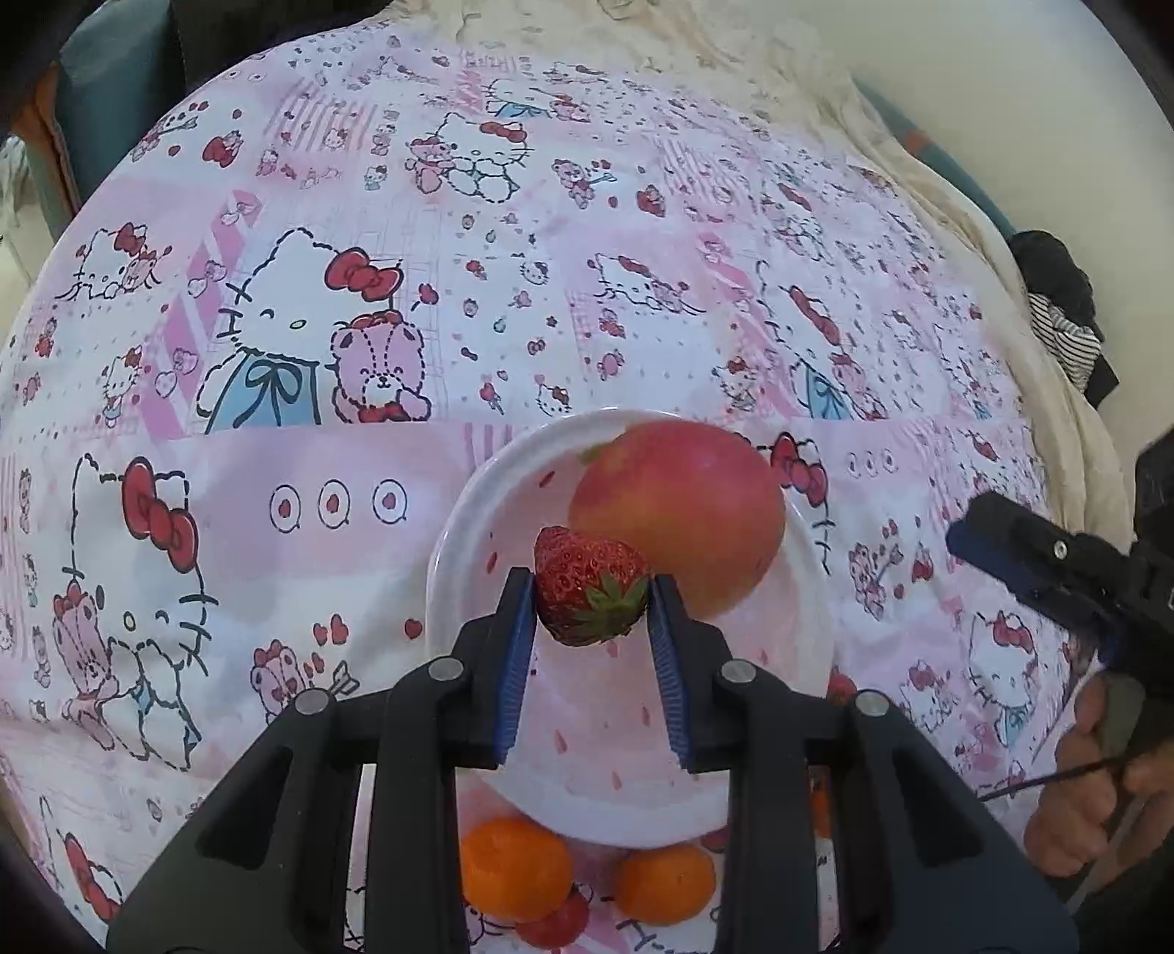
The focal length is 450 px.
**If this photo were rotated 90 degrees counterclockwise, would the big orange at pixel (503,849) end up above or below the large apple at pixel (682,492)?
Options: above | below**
below

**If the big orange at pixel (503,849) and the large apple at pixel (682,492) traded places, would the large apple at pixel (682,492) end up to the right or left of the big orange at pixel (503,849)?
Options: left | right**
left

